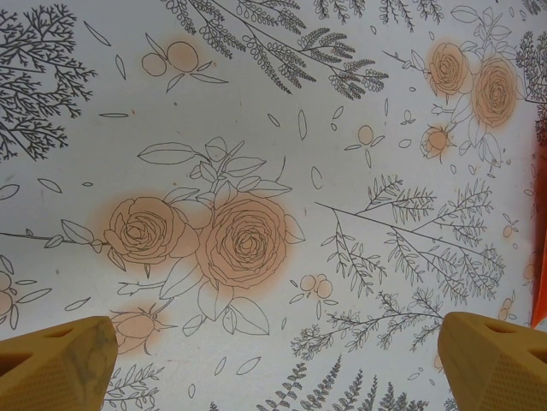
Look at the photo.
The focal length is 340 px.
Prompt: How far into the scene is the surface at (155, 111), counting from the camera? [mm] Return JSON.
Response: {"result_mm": 124}

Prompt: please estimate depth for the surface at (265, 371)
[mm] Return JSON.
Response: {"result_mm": 158}

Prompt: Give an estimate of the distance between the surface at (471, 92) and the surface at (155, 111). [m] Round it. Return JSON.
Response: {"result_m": 0.17}

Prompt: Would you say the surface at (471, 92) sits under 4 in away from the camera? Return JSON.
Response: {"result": false}

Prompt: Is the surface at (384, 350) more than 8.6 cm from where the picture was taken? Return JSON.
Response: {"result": true}

